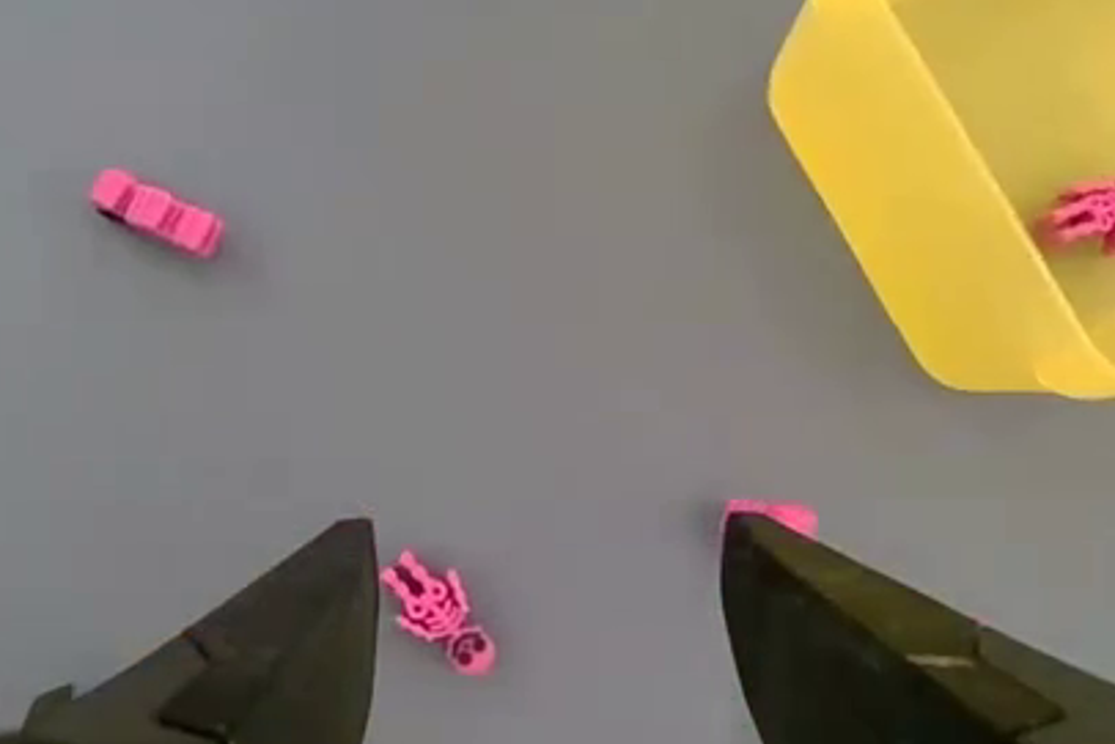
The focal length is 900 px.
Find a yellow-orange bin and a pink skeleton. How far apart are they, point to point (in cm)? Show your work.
Yellow-orange bin: pixel (1020, 61), depth ≈ 25.7 cm
Pink skeleton: pixel (1099, 207), depth ≈ 24.2 cm
Offset in the image plane ≈ 4.8 cm
Depth offset = 25.7 - 24.2 = 1.5 cm
Total distance = sqrt(offset in the image plane^2 + depth offset^2) = sqrt(4.8^2 + 1.5^2) = 5.0 cm
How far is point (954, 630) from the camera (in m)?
0.07
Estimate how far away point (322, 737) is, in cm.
7.8
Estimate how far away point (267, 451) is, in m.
0.23
